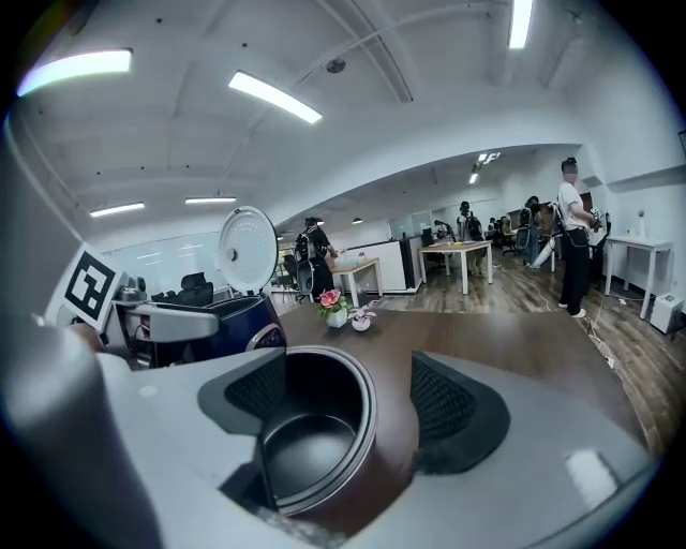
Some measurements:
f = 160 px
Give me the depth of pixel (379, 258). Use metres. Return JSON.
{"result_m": 2.867}
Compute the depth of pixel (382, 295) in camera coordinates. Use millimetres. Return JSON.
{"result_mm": 2953}
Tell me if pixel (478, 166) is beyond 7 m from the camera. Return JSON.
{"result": false}
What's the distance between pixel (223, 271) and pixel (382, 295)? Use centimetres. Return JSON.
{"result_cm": 273.3}
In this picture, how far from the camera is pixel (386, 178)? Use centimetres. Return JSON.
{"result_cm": 253.8}
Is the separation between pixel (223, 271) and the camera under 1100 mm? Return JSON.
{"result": true}
